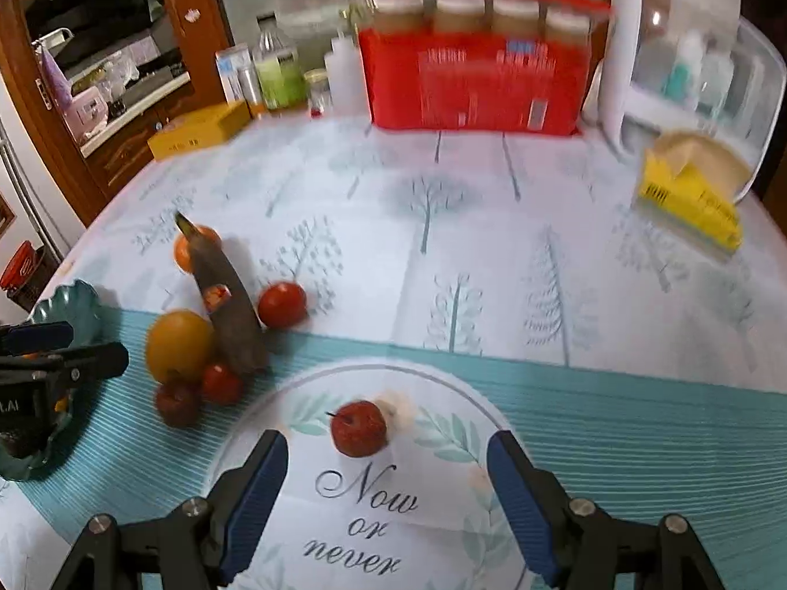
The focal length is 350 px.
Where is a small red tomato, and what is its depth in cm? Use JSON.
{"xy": [281, 308], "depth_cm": 23.4}
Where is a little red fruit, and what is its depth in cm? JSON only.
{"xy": [358, 425], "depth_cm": 18.5}
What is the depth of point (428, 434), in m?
0.201
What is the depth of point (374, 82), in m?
0.349
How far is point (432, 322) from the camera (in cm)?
24.2
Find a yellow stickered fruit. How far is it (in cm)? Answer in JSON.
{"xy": [181, 339], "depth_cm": 20.2}
